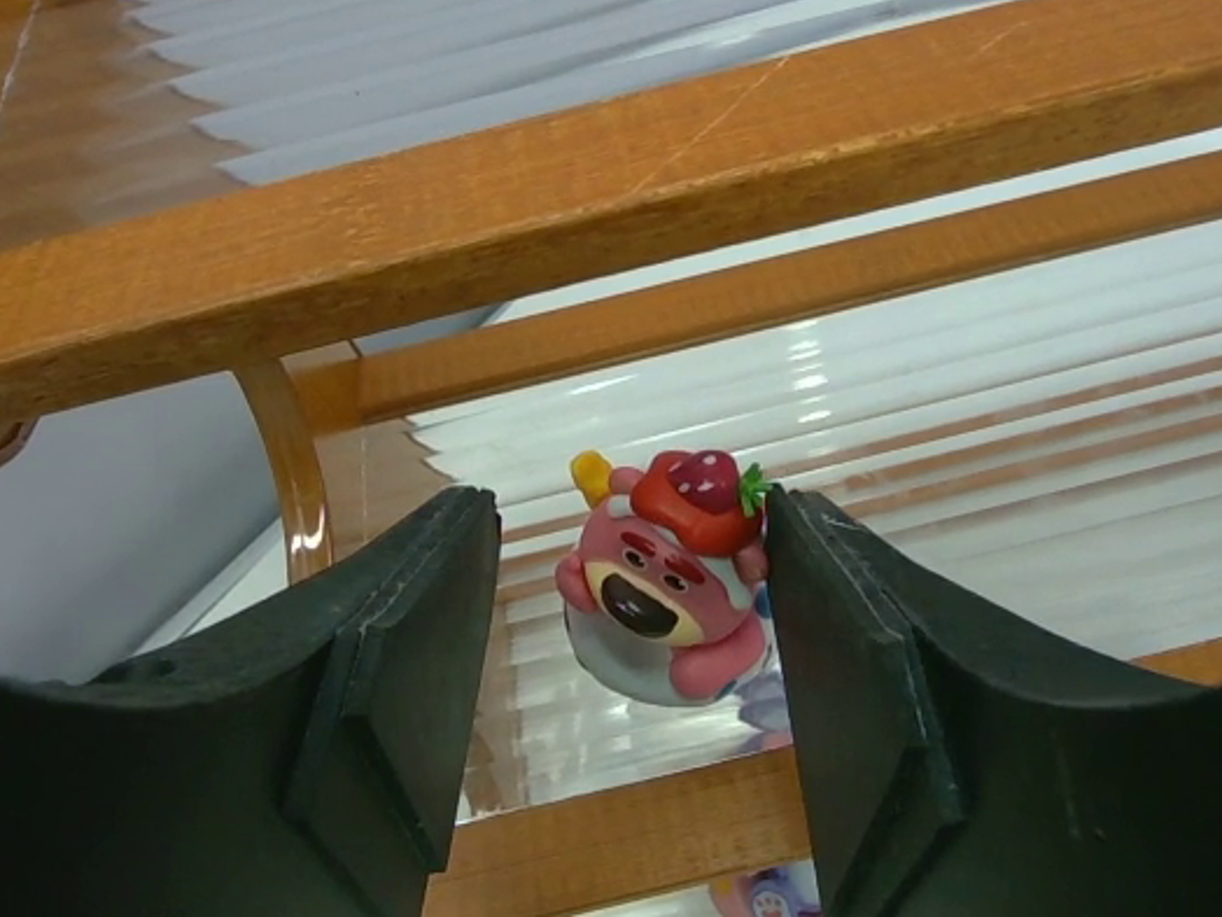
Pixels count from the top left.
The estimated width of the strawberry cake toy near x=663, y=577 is 0.03 meters.
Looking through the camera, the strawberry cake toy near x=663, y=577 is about 0.14 meters away.
